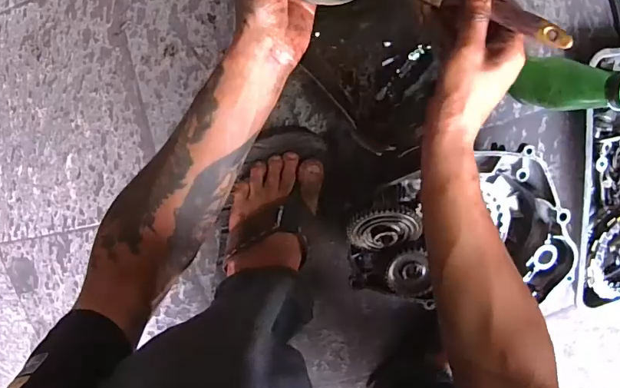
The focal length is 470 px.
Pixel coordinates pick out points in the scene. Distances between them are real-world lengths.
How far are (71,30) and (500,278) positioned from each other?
1.707ft

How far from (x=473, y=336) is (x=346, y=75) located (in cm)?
31.7

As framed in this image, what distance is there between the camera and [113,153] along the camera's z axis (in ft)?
1.75

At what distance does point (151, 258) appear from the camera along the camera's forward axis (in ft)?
1.15

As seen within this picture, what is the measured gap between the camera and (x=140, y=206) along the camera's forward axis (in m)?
0.34

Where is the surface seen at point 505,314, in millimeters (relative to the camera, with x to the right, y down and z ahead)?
(140, 94, 320)

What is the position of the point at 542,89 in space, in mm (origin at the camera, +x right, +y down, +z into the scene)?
(239, -98, 434)

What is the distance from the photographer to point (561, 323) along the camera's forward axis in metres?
0.61

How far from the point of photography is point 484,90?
1.093ft

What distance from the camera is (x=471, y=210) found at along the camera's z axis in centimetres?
34.4

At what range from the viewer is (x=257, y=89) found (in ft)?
1.16

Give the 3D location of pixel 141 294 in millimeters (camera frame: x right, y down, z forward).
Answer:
(-130, 82, 348)

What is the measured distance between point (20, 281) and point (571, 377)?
2.813ft

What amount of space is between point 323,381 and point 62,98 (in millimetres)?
499

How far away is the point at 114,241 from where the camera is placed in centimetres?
33.6

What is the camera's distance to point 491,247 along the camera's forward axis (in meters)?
0.34
